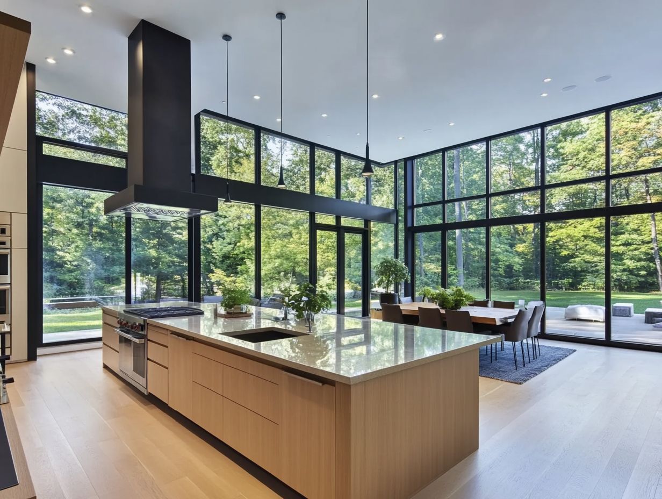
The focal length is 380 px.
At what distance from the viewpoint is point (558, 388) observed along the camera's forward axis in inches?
175

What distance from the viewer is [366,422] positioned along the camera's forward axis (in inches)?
79.1

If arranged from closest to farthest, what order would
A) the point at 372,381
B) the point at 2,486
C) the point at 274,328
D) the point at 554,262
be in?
the point at 2,486
the point at 372,381
the point at 274,328
the point at 554,262

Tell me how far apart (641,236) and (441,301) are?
12.3 feet

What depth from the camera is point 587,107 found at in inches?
265

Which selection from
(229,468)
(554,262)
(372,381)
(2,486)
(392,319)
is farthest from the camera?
(554,262)

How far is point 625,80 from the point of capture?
573 cm

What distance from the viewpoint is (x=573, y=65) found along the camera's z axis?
5.25m

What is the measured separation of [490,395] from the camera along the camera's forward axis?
13.9 ft

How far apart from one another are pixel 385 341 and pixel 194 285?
5061mm

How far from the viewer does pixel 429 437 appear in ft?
8.13

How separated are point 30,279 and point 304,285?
4717 mm

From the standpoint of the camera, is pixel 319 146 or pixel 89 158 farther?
pixel 319 146

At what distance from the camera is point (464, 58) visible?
5059 millimetres

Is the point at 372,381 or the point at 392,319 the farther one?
the point at 392,319

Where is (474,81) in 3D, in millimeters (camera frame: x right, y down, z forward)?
(2171, -2536, 5707)

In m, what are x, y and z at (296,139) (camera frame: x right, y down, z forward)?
(-0.75, -2.42, 8.34)

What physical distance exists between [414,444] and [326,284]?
6.65 metres

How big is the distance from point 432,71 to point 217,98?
3.40 meters

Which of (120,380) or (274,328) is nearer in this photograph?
(274,328)

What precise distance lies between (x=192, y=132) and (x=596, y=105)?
24.1 feet

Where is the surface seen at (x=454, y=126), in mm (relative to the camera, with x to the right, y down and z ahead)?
(2496, -2475, 7617)

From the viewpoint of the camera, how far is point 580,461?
2809mm
